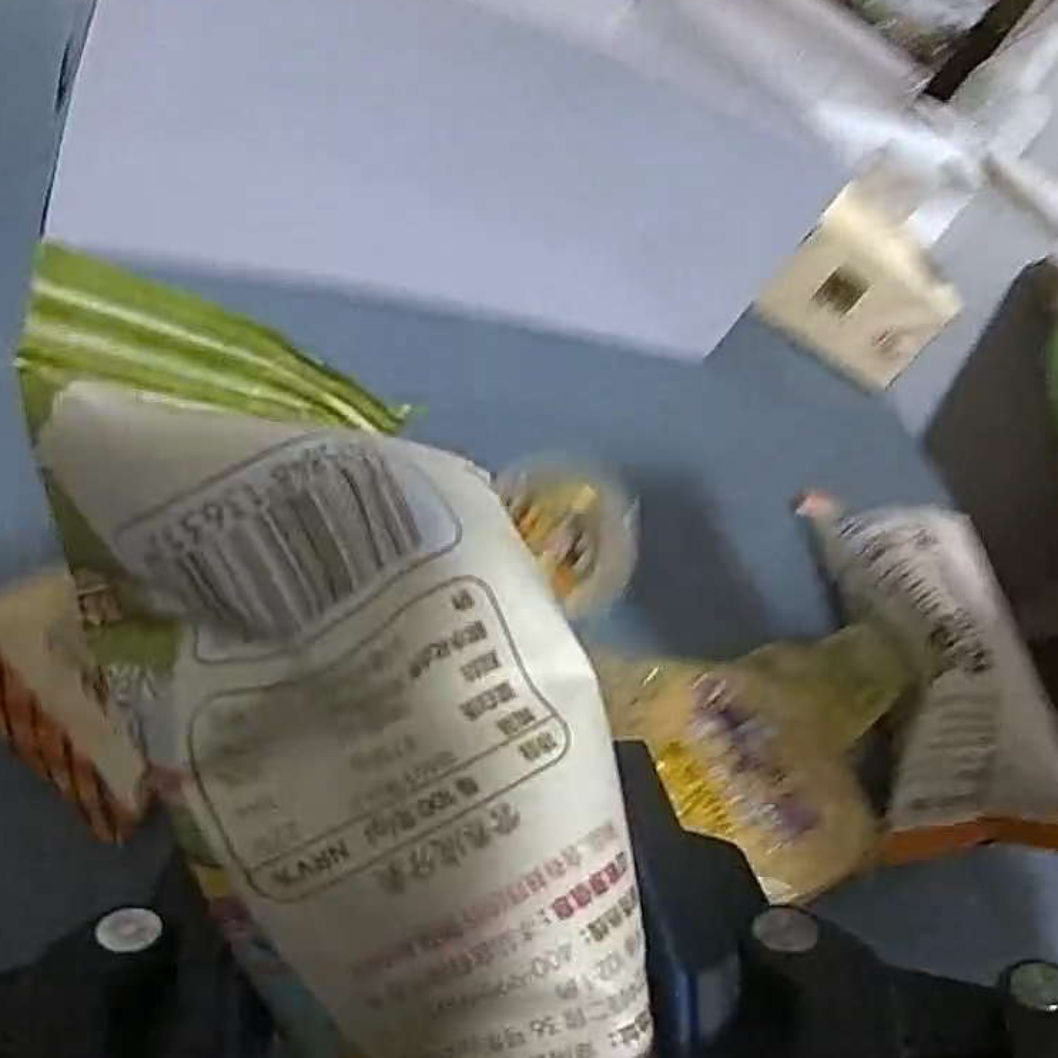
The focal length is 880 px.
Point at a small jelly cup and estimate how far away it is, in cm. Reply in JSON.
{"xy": [569, 519], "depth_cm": 23.5}
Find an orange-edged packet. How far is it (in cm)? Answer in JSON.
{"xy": [947, 676], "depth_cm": 25.1}
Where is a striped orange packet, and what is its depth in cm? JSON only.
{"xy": [34, 690], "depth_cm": 15.3}
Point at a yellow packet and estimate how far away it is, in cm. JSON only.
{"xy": [747, 762], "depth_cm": 21.5}
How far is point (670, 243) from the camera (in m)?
0.320
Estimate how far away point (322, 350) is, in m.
0.271
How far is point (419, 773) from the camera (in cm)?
7.2
